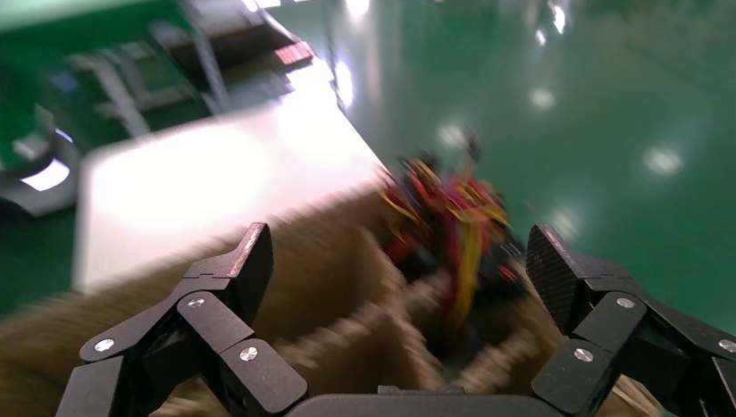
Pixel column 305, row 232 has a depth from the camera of 0.4 metres.
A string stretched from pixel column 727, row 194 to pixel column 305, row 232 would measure 2.0 metres.
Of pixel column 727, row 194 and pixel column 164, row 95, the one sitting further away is pixel column 164, row 95.
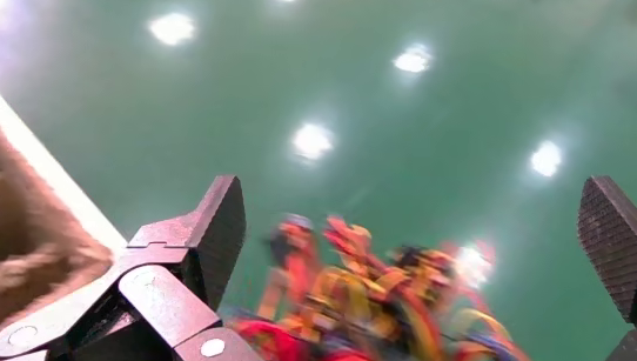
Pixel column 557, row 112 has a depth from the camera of 2.5 metres.
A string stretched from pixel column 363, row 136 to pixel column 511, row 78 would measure 1.1 metres.
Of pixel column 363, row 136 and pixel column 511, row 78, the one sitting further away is pixel column 511, row 78.
